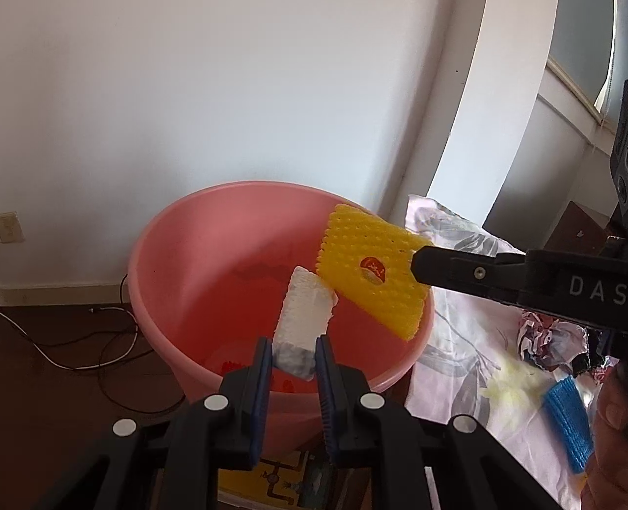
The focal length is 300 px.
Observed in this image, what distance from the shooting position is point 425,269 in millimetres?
139

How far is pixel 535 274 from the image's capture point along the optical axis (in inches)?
2.94

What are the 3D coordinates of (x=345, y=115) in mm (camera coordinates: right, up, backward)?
(72, 303, -607)

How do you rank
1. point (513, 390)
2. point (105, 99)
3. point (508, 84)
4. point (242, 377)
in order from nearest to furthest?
point (242, 377) → point (513, 390) → point (105, 99) → point (508, 84)

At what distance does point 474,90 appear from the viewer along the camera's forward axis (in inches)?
20.18

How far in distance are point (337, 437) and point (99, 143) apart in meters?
0.652

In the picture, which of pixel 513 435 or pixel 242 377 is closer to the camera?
pixel 242 377

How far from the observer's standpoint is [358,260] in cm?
17.1

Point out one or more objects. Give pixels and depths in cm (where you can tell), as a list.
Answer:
- yellow foam net (371, 271)
- pink bucket (199, 281): 29.2 cm
- white foam net (305, 310)
- blue foam net (567, 420)

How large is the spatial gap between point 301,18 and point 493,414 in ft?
2.114

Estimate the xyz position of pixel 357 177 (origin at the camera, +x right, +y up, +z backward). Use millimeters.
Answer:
(107, 190, -721)

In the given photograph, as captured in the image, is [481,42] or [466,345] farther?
[481,42]

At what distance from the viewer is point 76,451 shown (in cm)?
39.3

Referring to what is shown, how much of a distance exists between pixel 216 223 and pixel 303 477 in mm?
299

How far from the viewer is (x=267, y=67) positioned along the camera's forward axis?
0.496 m

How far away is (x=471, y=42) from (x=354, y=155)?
0.391 metres

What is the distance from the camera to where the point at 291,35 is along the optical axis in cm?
46.3

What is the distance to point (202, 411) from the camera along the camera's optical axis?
7.0 cm
